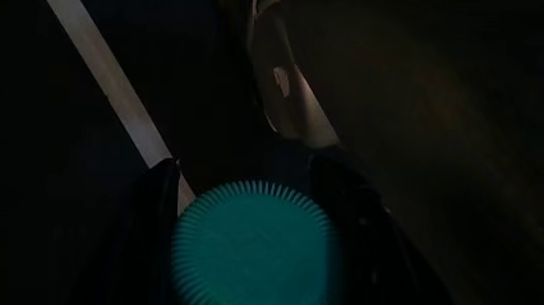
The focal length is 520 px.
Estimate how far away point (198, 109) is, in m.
0.557
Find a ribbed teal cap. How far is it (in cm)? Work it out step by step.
Location: (256, 246)
Edge pixels: (173, 280), (341, 280)
Size in pixels = 341 - 173 = 168 px
Real size: about 2.6 cm
Distance from the camera = focal length * real size / size in pixels = 520 * 2.6 / 168 = 8.0 cm
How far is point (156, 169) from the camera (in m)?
0.101
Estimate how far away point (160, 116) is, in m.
0.557
